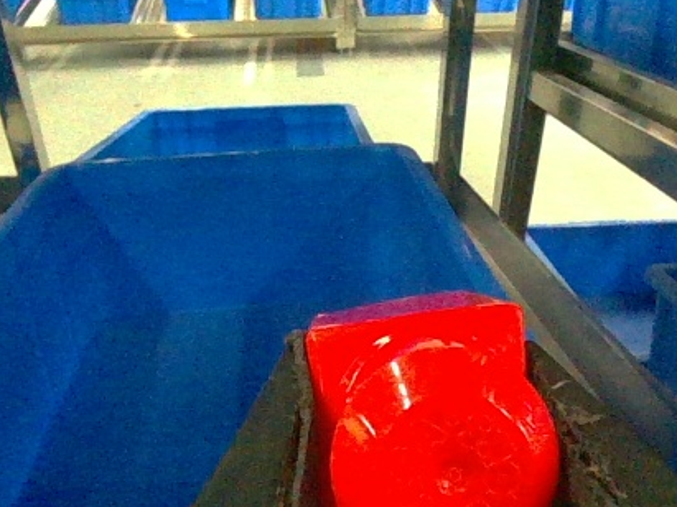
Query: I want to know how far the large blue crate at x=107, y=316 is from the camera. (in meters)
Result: 0.647 meters, roughly.
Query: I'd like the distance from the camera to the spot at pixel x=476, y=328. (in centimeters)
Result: It's about 8.7 centimeters away.
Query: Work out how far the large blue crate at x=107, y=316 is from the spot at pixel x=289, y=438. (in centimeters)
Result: My estimate is 61.5 centimeters.
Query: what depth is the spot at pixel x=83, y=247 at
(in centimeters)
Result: 60.7 centimeters or so.
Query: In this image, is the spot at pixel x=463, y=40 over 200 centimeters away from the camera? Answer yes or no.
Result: No.
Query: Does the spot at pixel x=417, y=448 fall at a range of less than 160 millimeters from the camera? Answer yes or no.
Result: Yes.
